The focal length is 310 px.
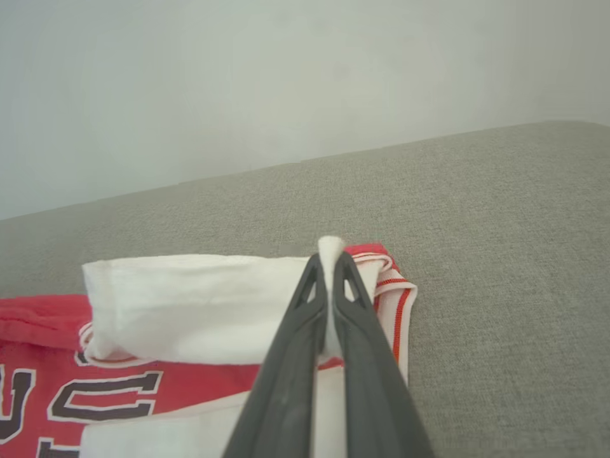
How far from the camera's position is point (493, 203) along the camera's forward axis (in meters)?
0.219

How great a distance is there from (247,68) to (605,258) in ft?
1.588

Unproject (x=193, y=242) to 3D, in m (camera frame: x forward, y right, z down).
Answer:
(0.273, -0.092, 0.012)

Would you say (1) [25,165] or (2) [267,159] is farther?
(1) [25,165]

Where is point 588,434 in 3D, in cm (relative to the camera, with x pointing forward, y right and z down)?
(10.0, 11.1, 8.0)

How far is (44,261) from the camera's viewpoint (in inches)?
12.35

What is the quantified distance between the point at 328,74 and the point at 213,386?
1.459 feet

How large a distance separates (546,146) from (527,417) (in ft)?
0.894

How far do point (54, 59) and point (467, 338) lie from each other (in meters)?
0.668

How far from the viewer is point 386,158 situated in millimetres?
338

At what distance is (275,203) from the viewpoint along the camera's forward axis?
0.297 metres

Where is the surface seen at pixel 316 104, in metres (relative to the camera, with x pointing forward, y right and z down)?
(0.494, 0.019, -0.192)

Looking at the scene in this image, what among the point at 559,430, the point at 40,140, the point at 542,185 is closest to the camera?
the point at 559,430

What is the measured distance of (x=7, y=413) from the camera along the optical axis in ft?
0.576

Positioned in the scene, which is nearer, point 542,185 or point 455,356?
point 455,356

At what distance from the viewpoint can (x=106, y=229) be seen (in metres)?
0.340

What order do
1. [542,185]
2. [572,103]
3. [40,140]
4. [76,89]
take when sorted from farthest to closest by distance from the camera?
1. [40,140]
2. [76,89]
3. [572,103]
4. [542,185]

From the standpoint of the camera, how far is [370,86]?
469 millimetres

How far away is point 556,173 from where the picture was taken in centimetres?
23.5

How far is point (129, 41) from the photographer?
487 millimetres

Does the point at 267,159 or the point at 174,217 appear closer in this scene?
the point at 174,217

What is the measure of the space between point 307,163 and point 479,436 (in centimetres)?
31.8

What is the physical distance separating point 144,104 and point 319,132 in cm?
27.9
